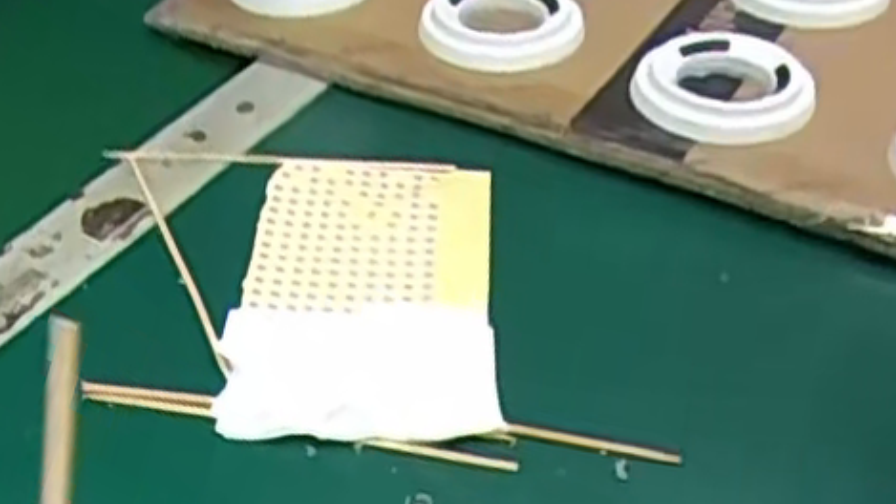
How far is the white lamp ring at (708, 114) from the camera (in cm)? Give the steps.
Opposite edges: (630, 81), (815, 98)
Real span: about 7.6 cm
Span in pixels = sqrt((815 - 630)^2 + (98 - 81)^2) = 186 px
Focal length: about 1230 px
Depth = focal length * real span / span in pixels = 1230 * 7.6 / 186 = 50.3 cm
